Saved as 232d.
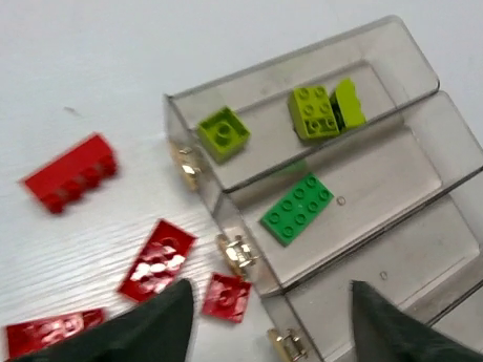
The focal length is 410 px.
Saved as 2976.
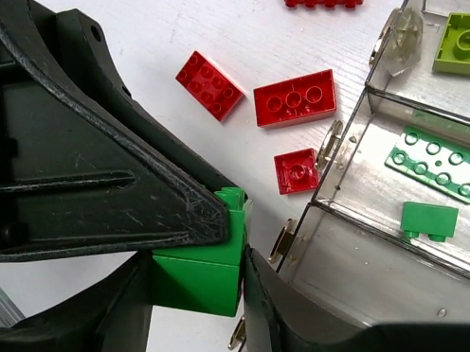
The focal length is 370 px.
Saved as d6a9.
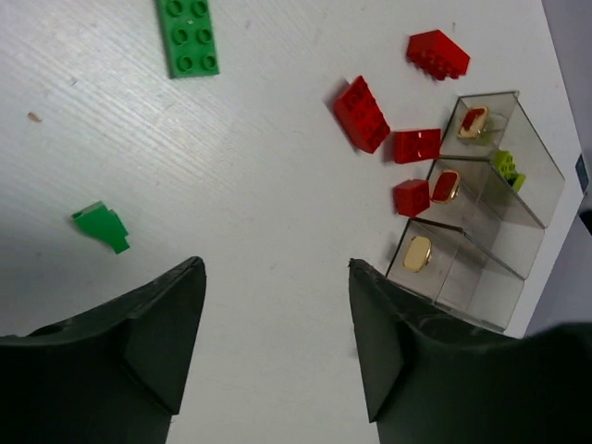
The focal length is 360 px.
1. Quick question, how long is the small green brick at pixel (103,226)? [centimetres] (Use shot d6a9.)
3.4 cm
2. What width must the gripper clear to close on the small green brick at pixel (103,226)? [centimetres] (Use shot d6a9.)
2.0 cm
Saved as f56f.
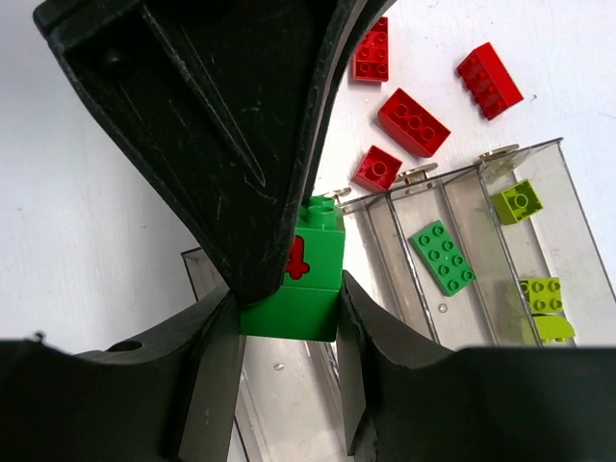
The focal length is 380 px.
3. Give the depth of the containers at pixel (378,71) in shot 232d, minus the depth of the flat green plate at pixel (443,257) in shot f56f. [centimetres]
7.9 cm
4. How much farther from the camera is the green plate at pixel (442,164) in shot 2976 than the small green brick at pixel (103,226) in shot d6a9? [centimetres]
3.9 cm
